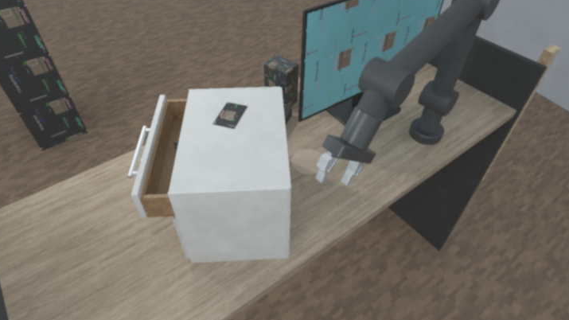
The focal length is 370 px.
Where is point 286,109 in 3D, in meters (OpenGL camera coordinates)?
(0.005, 0.167, -1.232)

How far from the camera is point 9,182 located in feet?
7.366

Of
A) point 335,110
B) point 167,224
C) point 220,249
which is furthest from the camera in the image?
point 335,110

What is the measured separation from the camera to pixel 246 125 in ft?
2.738

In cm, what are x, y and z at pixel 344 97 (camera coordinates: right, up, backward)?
(19.0, 19.7, -117.2)

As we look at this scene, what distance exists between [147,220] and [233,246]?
0.891 ft

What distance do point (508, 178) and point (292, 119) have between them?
5.640ft

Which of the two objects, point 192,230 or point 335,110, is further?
point 335,110

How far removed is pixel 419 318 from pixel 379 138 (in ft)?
3.262

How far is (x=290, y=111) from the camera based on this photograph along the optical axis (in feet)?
4.051

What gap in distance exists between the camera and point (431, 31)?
79.6cm

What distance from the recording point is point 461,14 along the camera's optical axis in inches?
32.45

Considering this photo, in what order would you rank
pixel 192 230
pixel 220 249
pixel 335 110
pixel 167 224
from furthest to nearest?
1. pixel 335 110
2. pixel 167 224
3. pixel 220 249
4. pixel 192 230

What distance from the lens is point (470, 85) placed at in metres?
1.384

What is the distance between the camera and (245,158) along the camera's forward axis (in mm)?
763

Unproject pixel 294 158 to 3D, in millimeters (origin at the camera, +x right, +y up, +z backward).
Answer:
(29, 6, -1119)

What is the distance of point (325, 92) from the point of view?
1.098 meters

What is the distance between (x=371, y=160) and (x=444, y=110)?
1.214ft

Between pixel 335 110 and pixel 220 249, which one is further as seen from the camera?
pixel 335 110

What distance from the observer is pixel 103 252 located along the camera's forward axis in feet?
2.960

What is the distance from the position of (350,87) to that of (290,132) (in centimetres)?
23.3

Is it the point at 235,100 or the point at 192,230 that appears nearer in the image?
the point at 192,230

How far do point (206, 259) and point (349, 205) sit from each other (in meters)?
0.394
